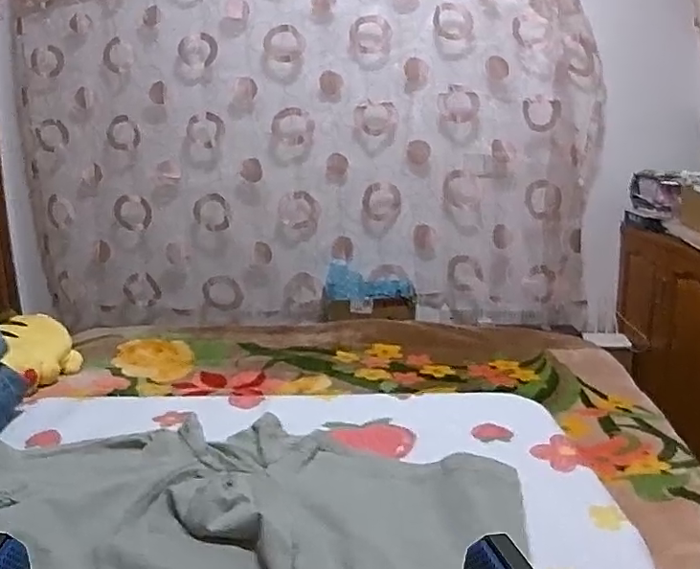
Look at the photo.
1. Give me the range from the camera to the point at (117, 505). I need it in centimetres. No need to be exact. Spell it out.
Thirty-two centimetres
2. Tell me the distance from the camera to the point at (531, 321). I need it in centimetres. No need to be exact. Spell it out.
Two hundred eighteen centimetres
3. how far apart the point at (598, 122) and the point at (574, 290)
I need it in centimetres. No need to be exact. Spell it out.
Sixty-four centimetres
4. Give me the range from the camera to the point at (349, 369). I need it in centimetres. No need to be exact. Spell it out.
One hundred thirty-one centimetres
